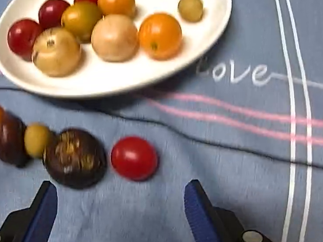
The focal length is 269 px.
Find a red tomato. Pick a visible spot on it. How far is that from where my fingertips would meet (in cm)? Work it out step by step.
Where the fingertips would meet: at (124, 191), depth ≈ 12.9 cm
Red tomato: at (134, 158), depth ≈ 17.1 cm
Forward = object depth − fingertip depth = 17.1 − 12.9 = 4.2 cm
Right of the fingertips ≈ 0.6 cm
Down from the fingertips ≈ -1.0 cm
Straight-line distance = √(forward² + right² + down²) = √(4.2² + 0.6² + (-1.0)²) = 4.4 cm
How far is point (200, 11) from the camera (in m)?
0.236
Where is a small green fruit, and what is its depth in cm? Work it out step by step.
Pixel: (36, 138)
Edge pixels: (29, 155), (42, 123)
Apparent span = √((42 − 29)² + (155 − 123)²) = 35 px
Actual span ≈ 2.7 cm
Distance = focal length × actual span ÷ apparent span = 269 × 2.7 ÷ 35 = 20.8 cm
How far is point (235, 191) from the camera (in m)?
0.163
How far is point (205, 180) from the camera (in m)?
0.172
